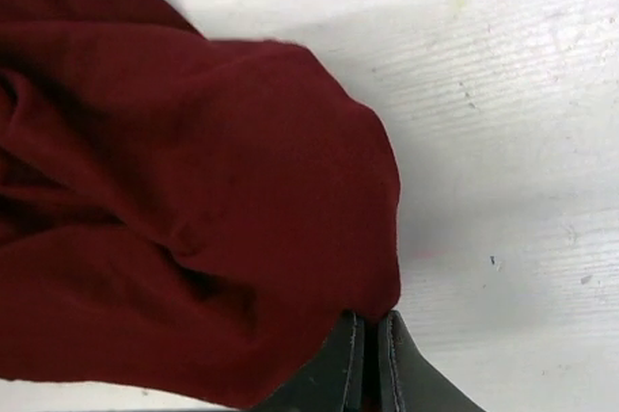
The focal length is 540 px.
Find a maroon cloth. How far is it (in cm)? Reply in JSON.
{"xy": [166, 199], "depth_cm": 23.3}
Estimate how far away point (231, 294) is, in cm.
24.0
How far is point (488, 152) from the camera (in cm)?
24.3
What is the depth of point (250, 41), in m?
0.247
